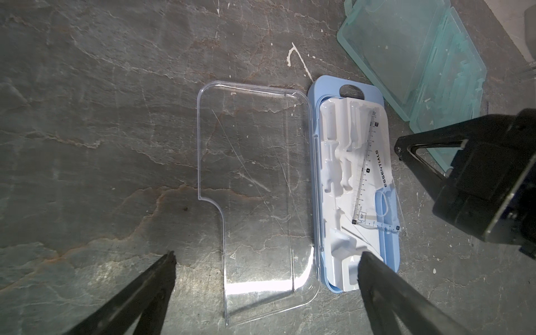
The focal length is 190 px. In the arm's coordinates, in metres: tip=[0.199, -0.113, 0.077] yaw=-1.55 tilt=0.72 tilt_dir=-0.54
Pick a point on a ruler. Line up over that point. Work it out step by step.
Ruler: pixel (363, 193)
Going straight down, the gripper lands at: (233, 235)
Offset right in the picture ≈ 0.132 m
Offset up in the picture ≈ 0.029 m
Picture right, in the arm's axes = (cos(yaw), sin(yaw)) = (cos(-1.55), sin(-1.55)) = (0.021, -1.000)
Picture up, in the arm's axes = (-sin(yaw), cos(yaw)) = (1.000, 0.021)
Move = offset right · picture right + offset up · picture up = 0.132 · (0.021, -1.000) + 0.029 · (1.000, 0.021) = (0.032, -0.131) m
New position = tip + move = (0.199, -0.113) + (0.032, -0.131) = (0.231, -0.244) m
Length of the move = √(0.032² + (-0.131)²) = 0.135 m
Lined up already (within 0.02 m)? 0.135 ≥ 0.02, so no
